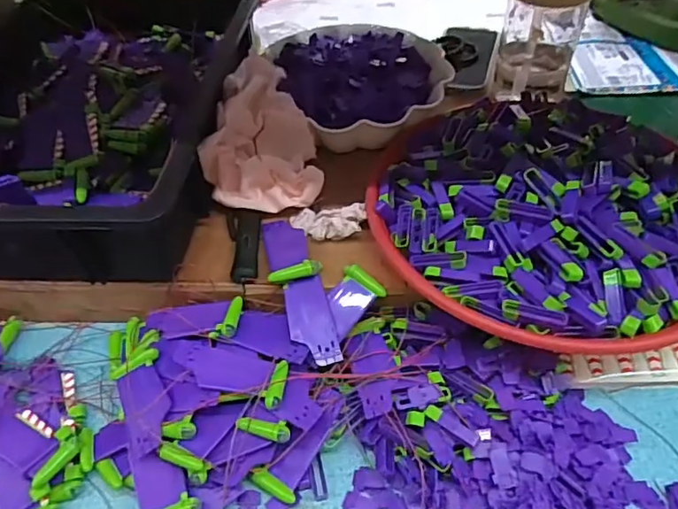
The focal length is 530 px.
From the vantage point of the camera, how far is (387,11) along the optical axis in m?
1.01

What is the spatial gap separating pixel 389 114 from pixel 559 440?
0.34 m

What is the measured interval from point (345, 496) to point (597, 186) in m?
0.32

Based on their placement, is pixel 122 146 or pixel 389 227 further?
pixel 122 146

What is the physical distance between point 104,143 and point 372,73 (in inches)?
11.37

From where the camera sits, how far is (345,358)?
43.6cm

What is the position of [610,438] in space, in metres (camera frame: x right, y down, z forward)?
(0.211, 0.143, 0.406)

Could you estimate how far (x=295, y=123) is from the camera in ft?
1.75

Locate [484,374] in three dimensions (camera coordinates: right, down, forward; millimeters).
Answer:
(118, 97, 425)

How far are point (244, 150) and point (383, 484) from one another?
0.34m

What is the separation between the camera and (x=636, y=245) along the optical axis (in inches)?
16.35

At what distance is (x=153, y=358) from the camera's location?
0.44 metres

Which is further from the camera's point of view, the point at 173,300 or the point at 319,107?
the point at 319,107

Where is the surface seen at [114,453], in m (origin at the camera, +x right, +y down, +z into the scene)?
(-0.177, 0.157, 0.408)

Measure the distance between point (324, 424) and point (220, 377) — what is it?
88 mm

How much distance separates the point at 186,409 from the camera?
40.4cm

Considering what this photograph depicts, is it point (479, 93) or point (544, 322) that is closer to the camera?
point (544, 322)

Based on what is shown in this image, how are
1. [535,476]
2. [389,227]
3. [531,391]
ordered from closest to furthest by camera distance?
1. [535,476]
2. [531,391]
3. [389,227]

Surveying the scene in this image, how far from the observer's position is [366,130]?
0.56 m

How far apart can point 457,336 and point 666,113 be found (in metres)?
0.54

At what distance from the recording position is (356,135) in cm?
56.9

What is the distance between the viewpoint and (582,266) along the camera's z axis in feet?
1.37

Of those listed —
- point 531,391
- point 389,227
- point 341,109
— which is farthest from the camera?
point 341,109
